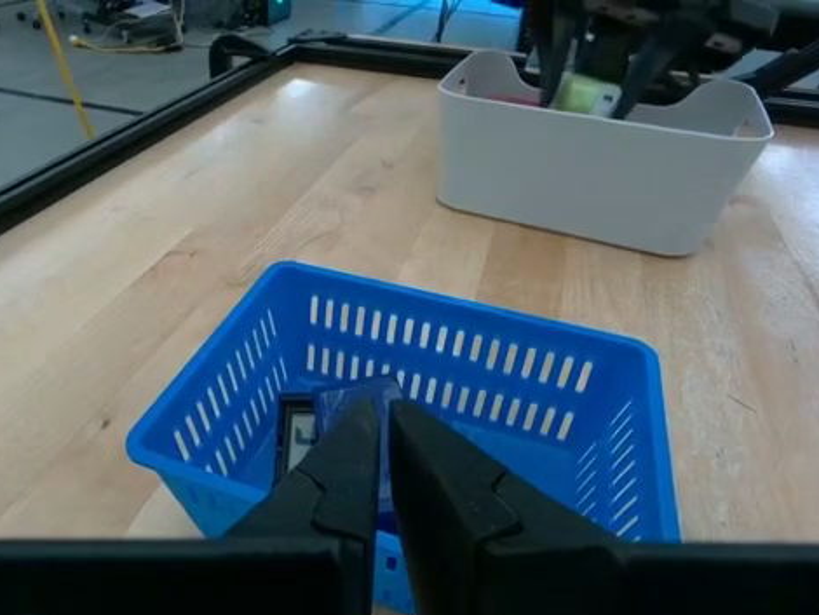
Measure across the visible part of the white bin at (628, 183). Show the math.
Physical size ≈ 17.6 cm
Opposite edges: (442, 135), (744, 174)
Apparent size = sqrt((744 - 442)^2 + (174 - 135)^2) = 305 px
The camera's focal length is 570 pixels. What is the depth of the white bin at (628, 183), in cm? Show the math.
Distance from the camera = focal length * physical size / apparent size = 570 * 17.6 / 305 = 32.9 cm
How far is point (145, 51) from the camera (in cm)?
359.9
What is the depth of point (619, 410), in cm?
21.0
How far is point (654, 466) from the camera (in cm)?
16.8
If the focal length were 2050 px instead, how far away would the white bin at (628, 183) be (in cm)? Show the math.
Distance from the camera = focal length * physical size / apparent size = 2050 * 17.6 / 305 = 118.3 cm
